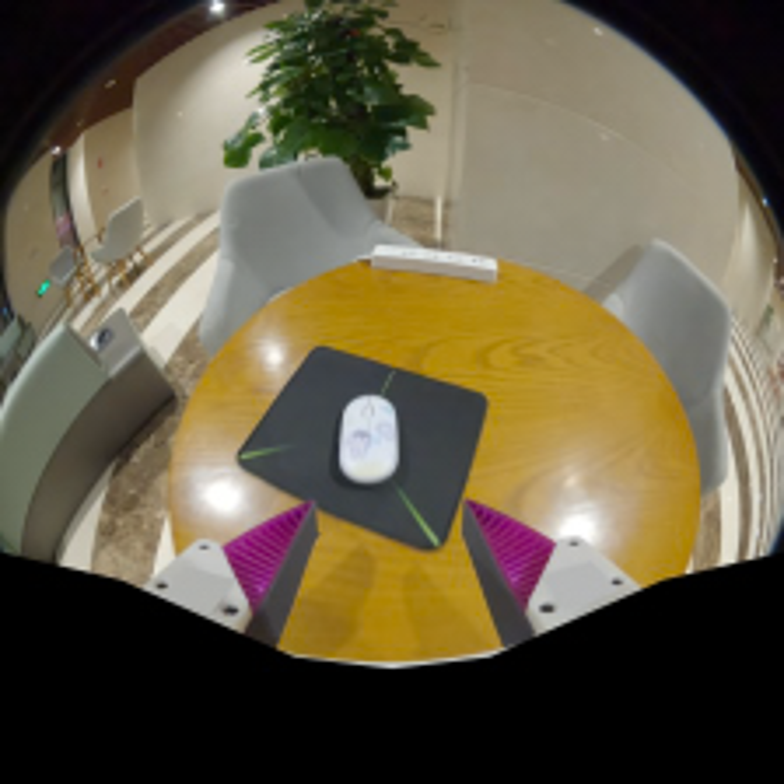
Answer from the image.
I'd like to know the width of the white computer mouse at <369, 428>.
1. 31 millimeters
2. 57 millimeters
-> 2.
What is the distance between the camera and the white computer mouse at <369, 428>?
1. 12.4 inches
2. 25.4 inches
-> 1.
